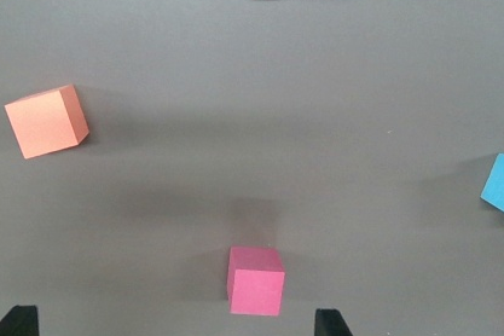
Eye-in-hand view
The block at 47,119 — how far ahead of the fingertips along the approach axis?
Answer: 32.4cm.
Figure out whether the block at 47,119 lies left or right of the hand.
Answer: Left.
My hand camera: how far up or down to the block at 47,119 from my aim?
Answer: Up by 5.8cm.
